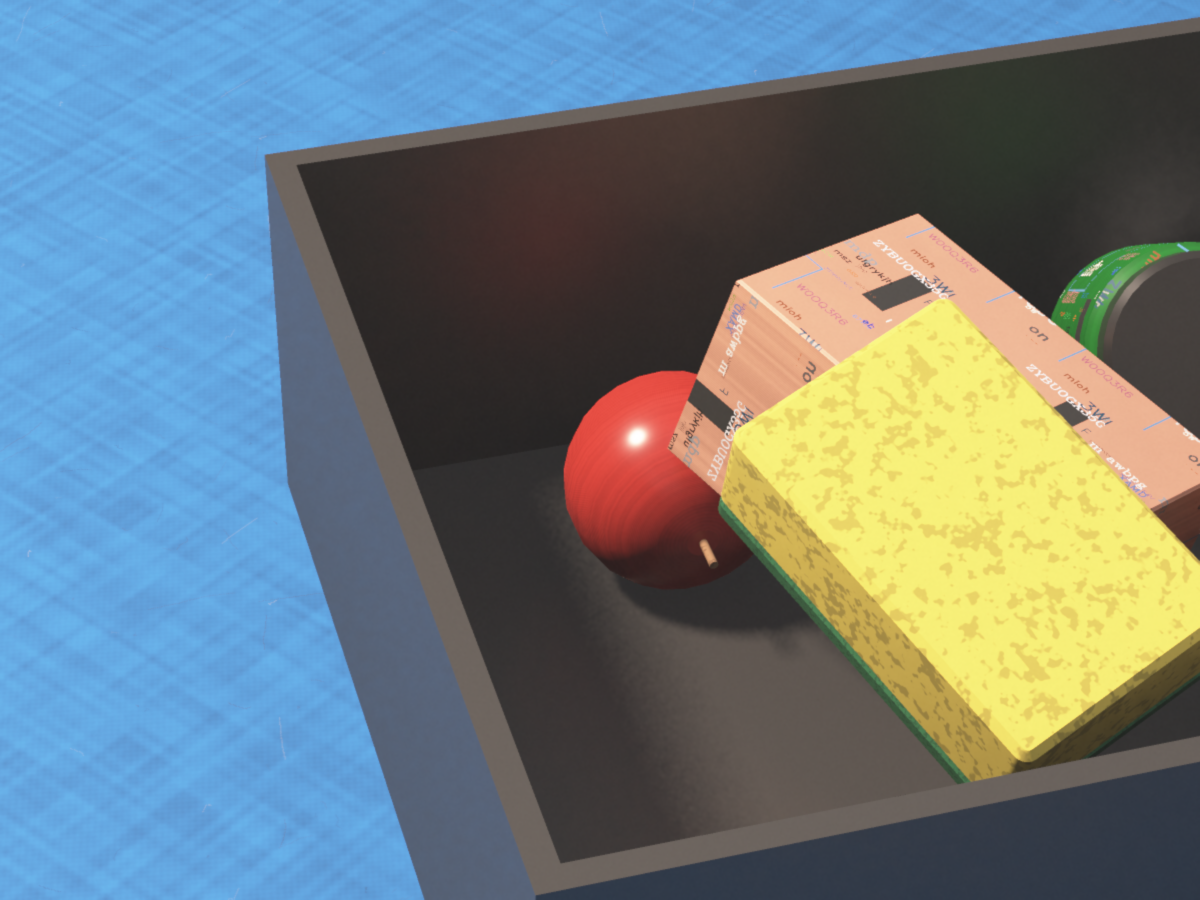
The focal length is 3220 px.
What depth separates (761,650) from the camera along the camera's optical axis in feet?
3.03

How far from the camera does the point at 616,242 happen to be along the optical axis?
3.139ft

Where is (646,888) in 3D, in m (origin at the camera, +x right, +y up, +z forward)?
(0.010, -0.095, 0.695)

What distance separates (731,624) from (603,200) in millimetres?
130

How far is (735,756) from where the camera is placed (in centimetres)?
88.9

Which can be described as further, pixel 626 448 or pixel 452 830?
pixel 626 448

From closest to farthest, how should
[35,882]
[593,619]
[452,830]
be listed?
1. [452,830]
2. [35,882]
3. [593,619]

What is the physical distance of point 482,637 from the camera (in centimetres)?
92.8

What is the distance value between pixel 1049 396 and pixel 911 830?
0.618ft

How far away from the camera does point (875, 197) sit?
3.193ft

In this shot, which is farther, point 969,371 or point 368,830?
point 368,830

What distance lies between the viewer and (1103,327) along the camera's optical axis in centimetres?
89.3

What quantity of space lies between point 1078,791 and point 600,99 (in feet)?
1.65

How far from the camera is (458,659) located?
74.6 cm

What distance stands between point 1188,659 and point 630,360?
0.878 feet

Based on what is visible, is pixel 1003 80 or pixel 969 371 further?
pixel 1003 80

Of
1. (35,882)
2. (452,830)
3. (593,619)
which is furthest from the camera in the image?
(593,619)

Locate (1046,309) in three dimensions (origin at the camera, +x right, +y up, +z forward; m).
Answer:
(0.142, 0.045, 1.019)

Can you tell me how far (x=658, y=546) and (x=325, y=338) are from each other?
0.393ft

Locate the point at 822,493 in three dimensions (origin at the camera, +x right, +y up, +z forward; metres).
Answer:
(0.053, -0.010, 0.767)

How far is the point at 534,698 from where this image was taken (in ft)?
2.98

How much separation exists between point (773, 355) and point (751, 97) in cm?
11.3

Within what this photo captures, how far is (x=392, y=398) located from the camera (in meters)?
0.97
